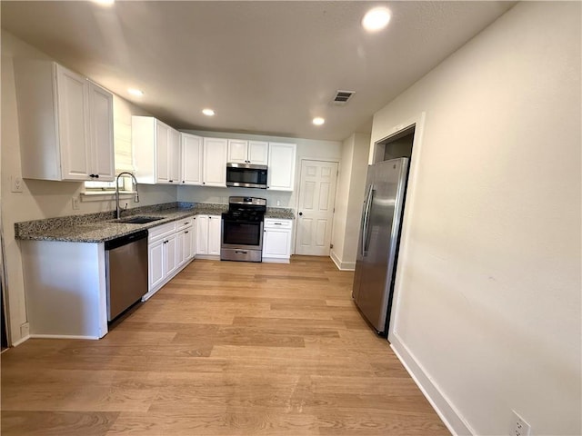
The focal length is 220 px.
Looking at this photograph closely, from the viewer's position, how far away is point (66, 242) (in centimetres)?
187

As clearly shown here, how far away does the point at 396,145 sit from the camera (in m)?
2.90

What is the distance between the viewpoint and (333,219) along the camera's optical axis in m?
4.89

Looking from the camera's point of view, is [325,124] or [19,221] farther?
[325,124]

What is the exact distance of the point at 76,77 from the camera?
6.31 feet

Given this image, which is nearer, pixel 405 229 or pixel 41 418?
pixel 41 418

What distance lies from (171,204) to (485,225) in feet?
15.1

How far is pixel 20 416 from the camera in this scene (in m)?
1.30

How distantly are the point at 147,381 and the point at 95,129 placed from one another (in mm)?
2265

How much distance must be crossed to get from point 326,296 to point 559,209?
2510 mm

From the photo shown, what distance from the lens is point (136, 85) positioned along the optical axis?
2.49 metres

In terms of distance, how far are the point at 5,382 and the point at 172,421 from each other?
48.7 inches

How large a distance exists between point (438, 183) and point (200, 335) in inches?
95.7

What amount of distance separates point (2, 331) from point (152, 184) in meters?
2.36

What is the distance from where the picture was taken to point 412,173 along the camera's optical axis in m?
2.00

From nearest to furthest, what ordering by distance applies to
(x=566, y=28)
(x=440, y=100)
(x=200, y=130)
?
(x=566, y=28)
(x=440, y=100)
(x=200, y=130)

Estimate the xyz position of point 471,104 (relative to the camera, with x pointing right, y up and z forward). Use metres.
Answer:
(1.14, 0.72, 1.41)

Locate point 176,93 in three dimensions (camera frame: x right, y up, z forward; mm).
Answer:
(-1336, 1463, 2607)

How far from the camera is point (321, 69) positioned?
1892 millimetres

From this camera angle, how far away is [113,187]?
2.83 metres

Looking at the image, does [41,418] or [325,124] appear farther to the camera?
[325,124]

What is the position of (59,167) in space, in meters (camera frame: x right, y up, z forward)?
(-1.88, 0.41, 1.81)

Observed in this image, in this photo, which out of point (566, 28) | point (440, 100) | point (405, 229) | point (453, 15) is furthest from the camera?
point (405, 229)
